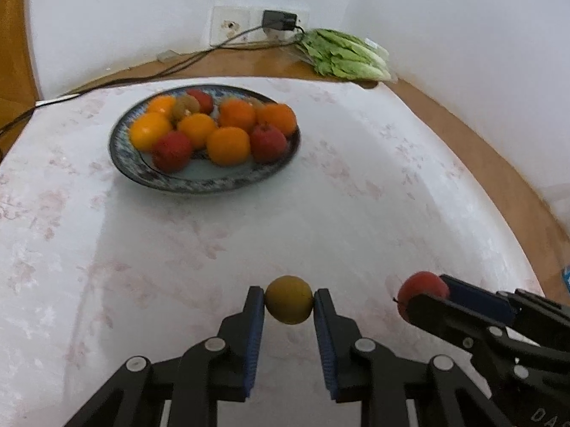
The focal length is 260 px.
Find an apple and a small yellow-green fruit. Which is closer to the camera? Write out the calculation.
Apple: at (267, 140), depth ≈ 19.2 cm
Small yellow-green fruit: at (288, 297), depth ≈ 11.2 cm
Depths: 11.2 < 19.2
Closer to the camera: small yellow-green fruit
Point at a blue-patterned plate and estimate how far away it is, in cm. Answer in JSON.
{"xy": [201, 178], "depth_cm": 18.9}
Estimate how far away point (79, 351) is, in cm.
10.1
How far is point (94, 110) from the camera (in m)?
0.229
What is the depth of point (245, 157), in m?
0.194
